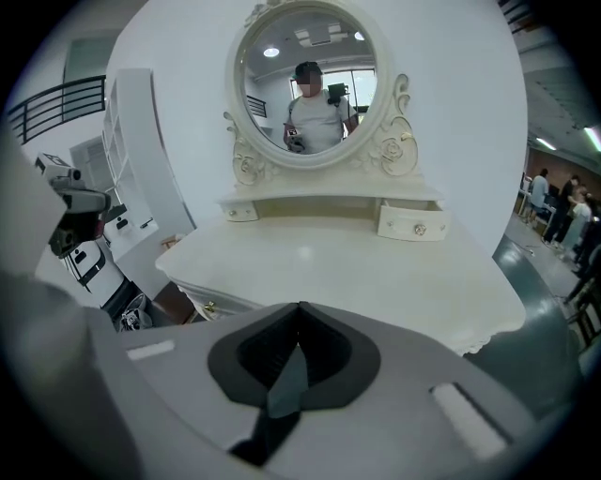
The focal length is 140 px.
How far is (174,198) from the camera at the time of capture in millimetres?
805

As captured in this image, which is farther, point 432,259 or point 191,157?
point 191,157

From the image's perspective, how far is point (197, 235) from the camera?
48.9cm

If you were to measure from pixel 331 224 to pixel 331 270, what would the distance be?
0.577ft

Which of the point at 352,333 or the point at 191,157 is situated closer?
the point at 352,333

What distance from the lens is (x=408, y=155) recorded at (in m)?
0.331

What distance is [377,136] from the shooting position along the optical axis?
1.103 feet

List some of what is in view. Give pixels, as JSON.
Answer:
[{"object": "oval mirror", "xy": [306, 79]}]

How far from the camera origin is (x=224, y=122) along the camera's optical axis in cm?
45.4

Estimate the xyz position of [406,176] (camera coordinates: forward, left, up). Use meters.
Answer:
(0.369, -0.331, 0.192)

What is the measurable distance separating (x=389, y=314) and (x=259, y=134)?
2.040 ft

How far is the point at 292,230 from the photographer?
1.354 feet

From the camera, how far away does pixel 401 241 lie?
0.298m

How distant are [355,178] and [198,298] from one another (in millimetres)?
611

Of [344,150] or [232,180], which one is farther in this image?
[232,180]

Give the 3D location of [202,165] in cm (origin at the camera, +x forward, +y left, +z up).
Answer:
(63.2, 53.9, 39.3)

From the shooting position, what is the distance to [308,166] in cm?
44.6

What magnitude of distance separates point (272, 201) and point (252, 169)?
0.510 feet
